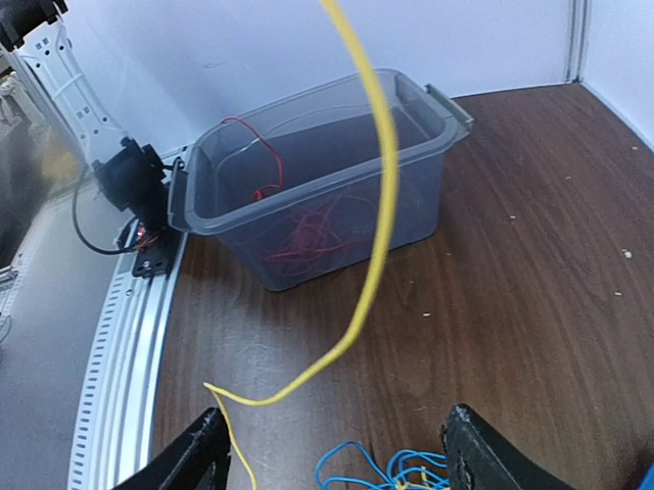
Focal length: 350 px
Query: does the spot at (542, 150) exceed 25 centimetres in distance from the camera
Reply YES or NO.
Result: YES
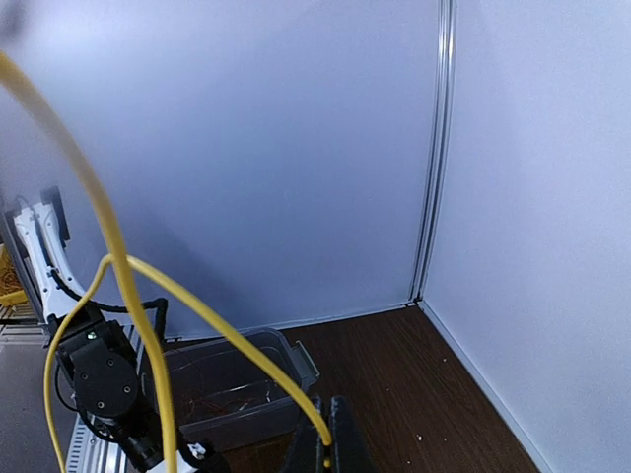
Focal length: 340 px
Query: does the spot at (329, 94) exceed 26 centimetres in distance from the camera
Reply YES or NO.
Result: YES
